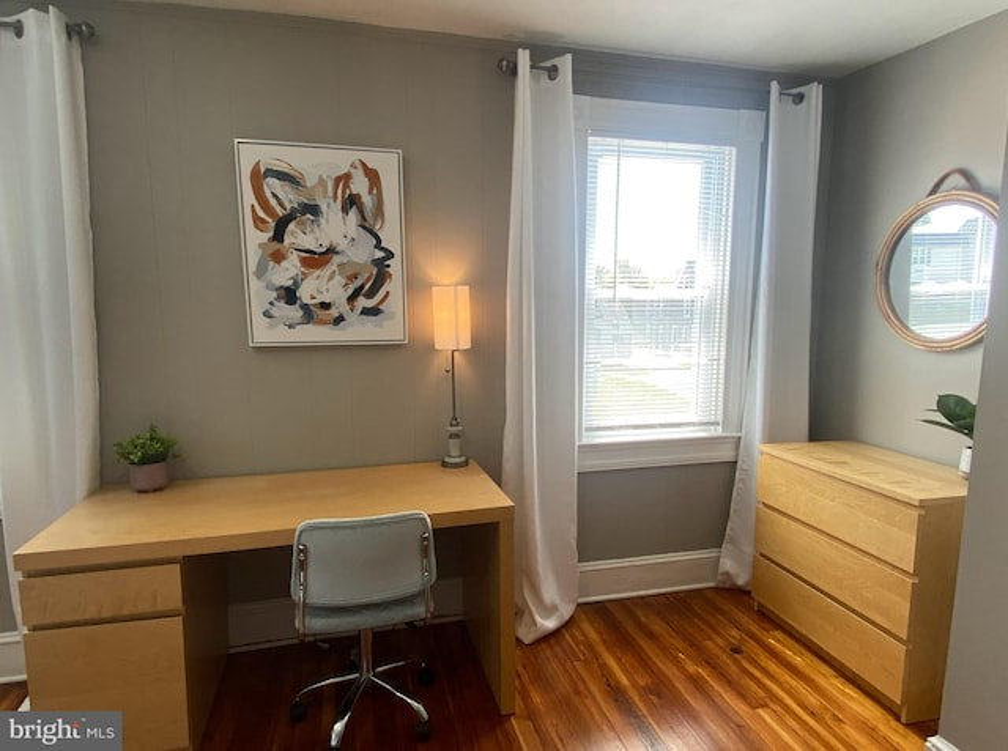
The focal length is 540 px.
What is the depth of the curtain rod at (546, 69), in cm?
235.0
